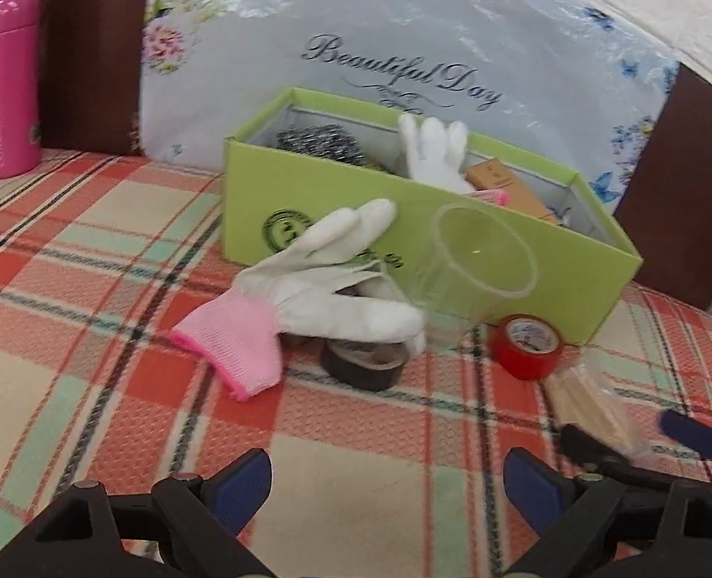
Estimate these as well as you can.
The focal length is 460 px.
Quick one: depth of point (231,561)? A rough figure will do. The camera depth at point (231,561) is 6 cm.
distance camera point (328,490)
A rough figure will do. Looking through the camera, point (328,490) is about 19 cm away.
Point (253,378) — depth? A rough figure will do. Looking through the camera, point (253,378) is about 22 cm away.
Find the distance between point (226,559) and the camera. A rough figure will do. The camera is separated from point (226,559) by 6 cm.
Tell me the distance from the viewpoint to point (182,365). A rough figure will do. From the viewpoint of this photo, point (182,365) is 23 cm away.
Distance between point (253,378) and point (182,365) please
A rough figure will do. Point (182,365) lies at a distance from point (253,378) of about 4 cm.
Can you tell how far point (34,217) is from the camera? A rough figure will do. The estimated depth of point (34,217) from the camera is 30 cm.
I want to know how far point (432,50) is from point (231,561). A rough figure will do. Between point (432,50) and point (231,561), the distance is 38 cm.
